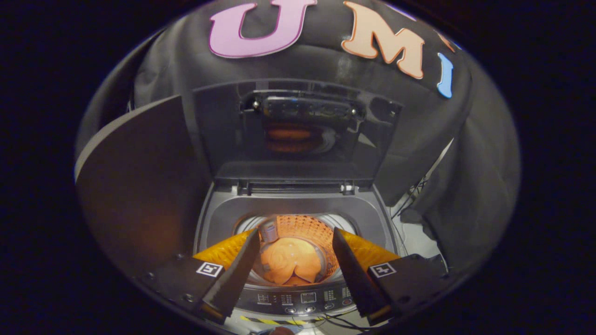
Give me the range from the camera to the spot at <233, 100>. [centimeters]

18.0 cm.

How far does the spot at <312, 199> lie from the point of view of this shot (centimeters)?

33.0 cm.

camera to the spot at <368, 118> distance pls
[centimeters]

21.8 cm.

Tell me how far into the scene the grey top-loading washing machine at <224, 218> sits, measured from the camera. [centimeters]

28.1 cm.

